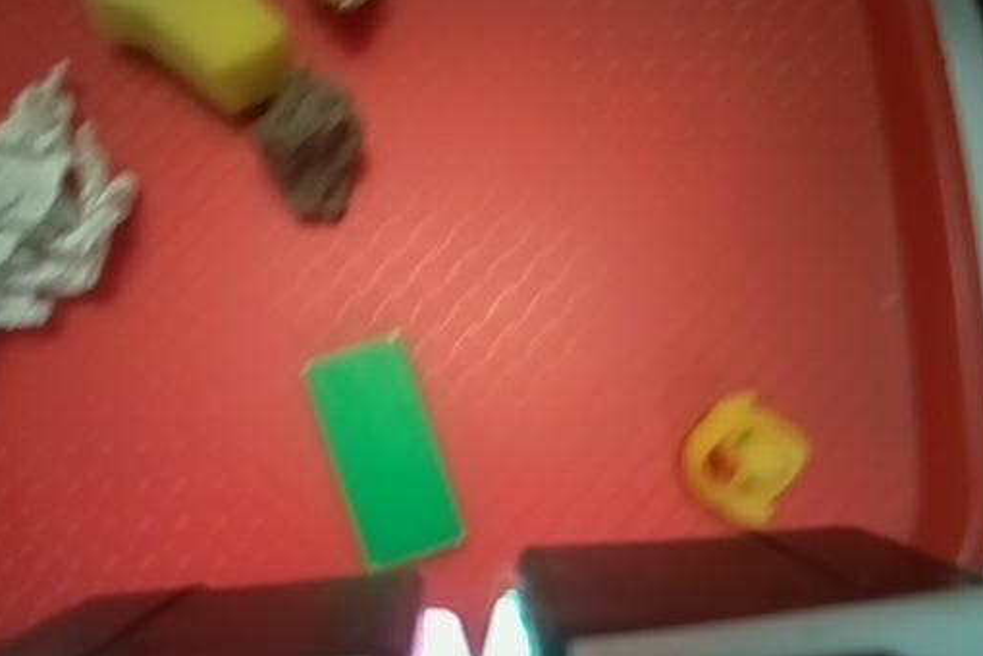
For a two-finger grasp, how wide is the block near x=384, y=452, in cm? 3.0 cm
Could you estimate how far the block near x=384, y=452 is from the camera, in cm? 18.1 cm
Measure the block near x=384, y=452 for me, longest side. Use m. 0.063 m
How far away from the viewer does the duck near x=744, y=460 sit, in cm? 18.7 cm
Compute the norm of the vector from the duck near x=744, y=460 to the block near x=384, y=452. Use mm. 106 mm
